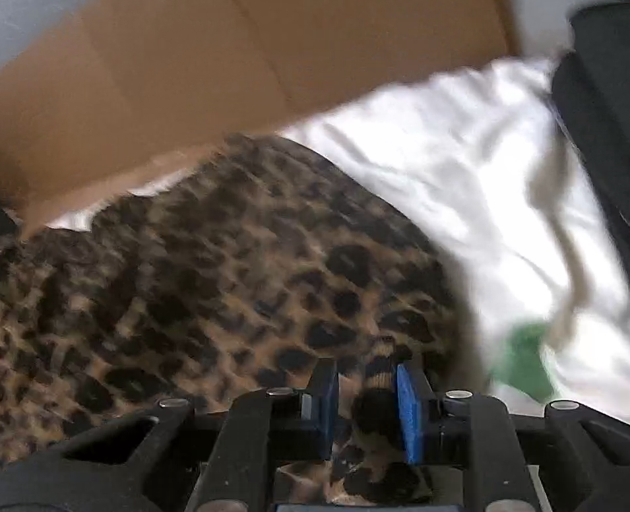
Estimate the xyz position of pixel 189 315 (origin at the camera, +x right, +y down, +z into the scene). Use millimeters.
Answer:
(-79, 37, 301)

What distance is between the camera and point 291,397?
101 mm

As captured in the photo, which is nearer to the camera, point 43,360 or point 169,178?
point 43,360

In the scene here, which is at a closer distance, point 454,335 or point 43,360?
point 454,335

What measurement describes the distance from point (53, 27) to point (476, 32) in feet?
1.653

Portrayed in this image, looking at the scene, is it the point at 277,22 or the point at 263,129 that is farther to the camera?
the point at 263,129

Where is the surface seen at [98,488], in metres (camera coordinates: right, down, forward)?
(-0.032, 0.033, 0.060)

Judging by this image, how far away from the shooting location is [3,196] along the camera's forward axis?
75.0 centimetres

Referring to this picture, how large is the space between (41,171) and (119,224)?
42.0 cm

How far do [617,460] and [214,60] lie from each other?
51.2 cm

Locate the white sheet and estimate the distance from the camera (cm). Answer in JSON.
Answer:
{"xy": [475, 150], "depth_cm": 30.4}

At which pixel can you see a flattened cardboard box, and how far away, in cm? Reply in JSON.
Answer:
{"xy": [245, 25], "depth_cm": 44.9}

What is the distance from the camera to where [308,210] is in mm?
303

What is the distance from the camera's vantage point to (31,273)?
43.1 cm

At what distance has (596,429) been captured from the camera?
74 millimetres

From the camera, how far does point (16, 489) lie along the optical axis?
0.184 ft

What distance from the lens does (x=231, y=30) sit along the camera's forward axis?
457 mm

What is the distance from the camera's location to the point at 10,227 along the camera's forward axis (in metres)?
0.666

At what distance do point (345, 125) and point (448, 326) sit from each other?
0.237m
